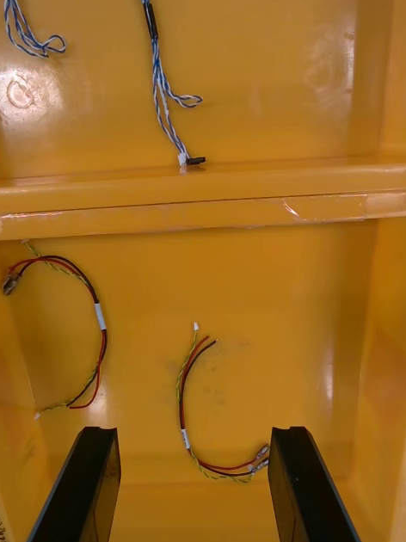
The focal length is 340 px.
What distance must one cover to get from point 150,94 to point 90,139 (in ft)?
0.18

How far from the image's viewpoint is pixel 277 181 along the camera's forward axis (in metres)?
0.19

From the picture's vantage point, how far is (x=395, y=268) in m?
0.25

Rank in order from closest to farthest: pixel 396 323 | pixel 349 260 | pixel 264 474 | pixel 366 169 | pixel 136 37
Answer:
1. pixel 366 169
2. pixel 136 37
3. pixel 396 323
4. pixel 349 260
5. pixel 264 474

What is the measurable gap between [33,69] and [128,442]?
1.059 ft

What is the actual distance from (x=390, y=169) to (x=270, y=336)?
0.16 meters

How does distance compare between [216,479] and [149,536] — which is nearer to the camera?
[149,536]

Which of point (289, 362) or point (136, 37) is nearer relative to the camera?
point (136, 37)

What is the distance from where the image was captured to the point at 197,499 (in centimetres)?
32.9

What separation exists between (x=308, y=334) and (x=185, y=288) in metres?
0.11

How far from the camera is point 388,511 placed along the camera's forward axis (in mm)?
274

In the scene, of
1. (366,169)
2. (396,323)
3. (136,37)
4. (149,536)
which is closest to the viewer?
(366,169)

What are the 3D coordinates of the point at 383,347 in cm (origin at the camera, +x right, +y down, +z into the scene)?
(14.3, 6.1, 27.0)

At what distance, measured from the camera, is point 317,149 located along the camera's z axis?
0.25m

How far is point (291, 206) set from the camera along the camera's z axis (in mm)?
196

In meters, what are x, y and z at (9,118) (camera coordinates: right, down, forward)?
(-0.138, -0.109, 0.238)

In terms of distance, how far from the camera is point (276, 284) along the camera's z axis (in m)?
0.28

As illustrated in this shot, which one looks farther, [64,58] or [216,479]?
[216,479]

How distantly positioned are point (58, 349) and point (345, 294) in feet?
0.82

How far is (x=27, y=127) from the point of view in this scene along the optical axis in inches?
9.45

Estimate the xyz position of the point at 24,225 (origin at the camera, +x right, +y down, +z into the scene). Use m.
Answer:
(-0.105, -0.027, 0.197)

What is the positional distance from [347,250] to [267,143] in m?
0.10

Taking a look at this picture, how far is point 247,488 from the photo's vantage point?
1.103ft
